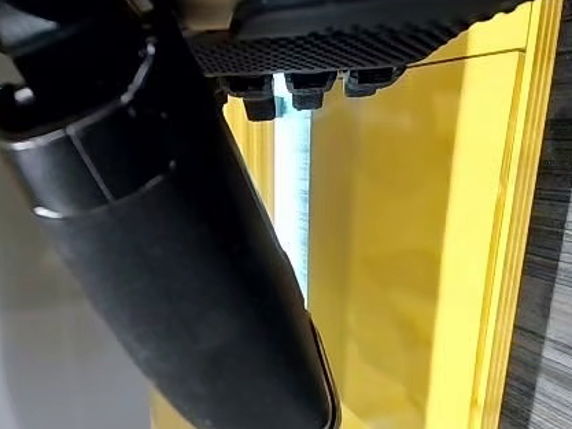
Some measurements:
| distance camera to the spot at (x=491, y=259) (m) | 0.573 |
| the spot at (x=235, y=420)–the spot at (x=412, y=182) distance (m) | 0.628 |
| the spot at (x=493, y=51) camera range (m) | 0.541 |
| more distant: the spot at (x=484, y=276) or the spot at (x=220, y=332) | spot at (x=484, y=276) |
